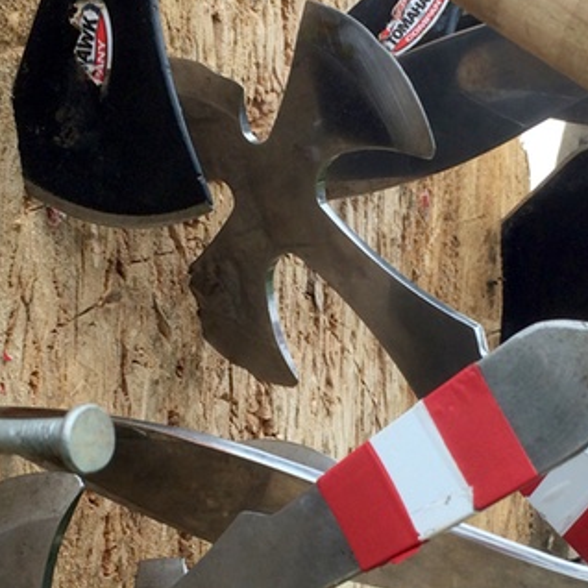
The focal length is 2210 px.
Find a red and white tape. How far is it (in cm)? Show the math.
Pixel: (426, 470)
Edge pixels: (343, 529), (505, 415)
Apparent size = √((505 − 343)² + (529 − 415)²) = 198 px
True size ≈ 6.8 cm
Depth = focal length × true size ÷ apparent size = 2210 × 6.8 ÷ 198 = 75.9 cm
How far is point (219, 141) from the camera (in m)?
1.058
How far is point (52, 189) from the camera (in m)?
0.979
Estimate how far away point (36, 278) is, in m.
1.009
